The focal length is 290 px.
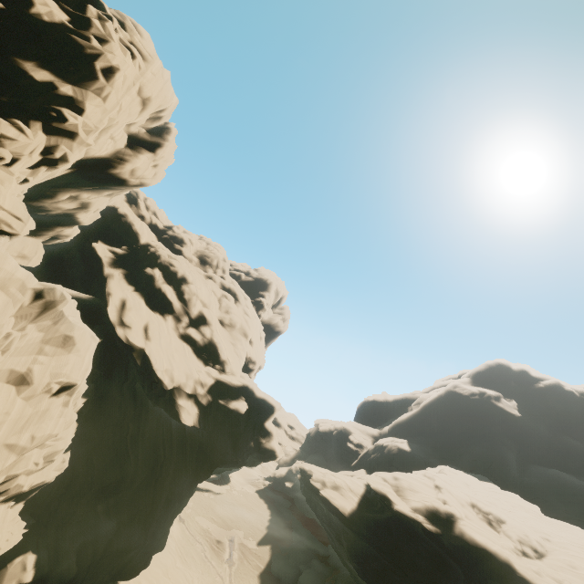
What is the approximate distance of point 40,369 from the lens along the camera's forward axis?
16625 millimetres

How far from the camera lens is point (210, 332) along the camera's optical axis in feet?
112

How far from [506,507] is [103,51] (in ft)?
189

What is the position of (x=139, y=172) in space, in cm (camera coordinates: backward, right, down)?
(-2528, -1323, -1039)

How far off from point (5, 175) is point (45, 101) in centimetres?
470

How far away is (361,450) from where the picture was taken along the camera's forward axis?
63.6 meters

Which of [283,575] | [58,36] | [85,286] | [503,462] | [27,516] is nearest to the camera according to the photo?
[58,36]

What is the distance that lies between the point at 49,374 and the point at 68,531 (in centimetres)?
1098

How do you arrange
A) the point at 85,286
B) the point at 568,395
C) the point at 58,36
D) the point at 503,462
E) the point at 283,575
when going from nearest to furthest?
the point at 58,36
the point at 85,286
the point at 283,575
the point at 503,462
the point at 568,395

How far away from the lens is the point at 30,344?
1596cm

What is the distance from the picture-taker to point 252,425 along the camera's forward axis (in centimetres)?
2923

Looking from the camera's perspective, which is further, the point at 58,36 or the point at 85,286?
the point at 85,286

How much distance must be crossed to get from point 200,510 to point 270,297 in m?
41.6

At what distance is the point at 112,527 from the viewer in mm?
20969

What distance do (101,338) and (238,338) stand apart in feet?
50.9

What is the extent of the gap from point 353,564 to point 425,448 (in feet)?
105

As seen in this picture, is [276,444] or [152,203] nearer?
[276,444]

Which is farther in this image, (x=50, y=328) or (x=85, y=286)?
(x=85, y=286)

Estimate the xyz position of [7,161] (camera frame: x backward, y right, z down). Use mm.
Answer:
(-15133, -14731, -6739)

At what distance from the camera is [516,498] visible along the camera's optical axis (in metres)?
40.0

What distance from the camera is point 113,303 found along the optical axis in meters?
27.7

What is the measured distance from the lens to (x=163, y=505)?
23984 mm

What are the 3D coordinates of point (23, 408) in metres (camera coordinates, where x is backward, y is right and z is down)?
(-15.91, -14.65, 6.34)
